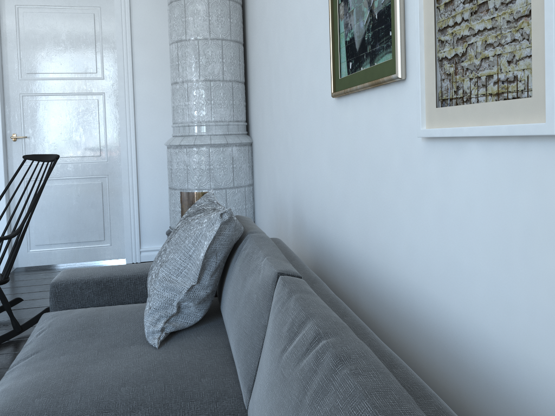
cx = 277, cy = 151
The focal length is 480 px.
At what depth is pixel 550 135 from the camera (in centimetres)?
77

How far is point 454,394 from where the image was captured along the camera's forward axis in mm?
1081

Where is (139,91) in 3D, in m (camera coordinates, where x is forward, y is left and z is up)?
(4.15, 1.20, 0.52)

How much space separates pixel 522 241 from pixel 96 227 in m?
3.91

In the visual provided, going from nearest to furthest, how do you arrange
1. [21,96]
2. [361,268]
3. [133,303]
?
[361,268] → [133,303] → [21,96]

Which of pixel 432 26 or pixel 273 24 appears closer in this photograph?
pixel 432 26

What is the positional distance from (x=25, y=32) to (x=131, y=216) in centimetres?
178

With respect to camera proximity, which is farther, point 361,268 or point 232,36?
point 232,36

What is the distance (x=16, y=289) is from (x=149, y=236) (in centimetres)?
108

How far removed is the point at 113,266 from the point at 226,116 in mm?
1711

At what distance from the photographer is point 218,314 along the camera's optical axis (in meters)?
1.88

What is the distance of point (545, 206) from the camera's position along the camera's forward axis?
31.1 inches

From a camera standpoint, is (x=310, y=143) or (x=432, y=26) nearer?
(x=432, y=26)

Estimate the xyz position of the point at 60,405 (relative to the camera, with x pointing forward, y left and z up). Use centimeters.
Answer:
(127, 57, -68)

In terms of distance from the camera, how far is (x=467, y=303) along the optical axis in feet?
3.34

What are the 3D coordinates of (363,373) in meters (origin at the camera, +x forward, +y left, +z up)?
(0.74, -0.13, -0.34)

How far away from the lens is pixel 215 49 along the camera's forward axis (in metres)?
3.64

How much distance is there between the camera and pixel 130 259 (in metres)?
4.14

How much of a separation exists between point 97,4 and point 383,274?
364cm

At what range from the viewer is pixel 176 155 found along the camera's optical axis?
12.0 feet

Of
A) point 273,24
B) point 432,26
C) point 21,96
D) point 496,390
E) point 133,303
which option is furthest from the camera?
point 21,96

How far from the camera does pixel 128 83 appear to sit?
4100 millimetres

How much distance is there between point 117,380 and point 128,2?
3.42 metres
